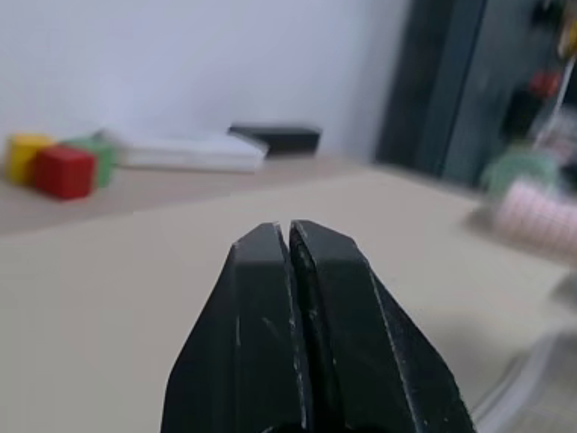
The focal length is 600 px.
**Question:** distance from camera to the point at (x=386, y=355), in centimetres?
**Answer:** 6.7 cm

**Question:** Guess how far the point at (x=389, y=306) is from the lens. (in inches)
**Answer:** 2.9 in

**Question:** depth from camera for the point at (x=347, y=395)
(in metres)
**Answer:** 0.062 m

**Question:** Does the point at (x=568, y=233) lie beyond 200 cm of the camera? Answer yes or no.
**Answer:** no

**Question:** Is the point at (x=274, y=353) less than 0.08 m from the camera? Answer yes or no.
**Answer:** yes

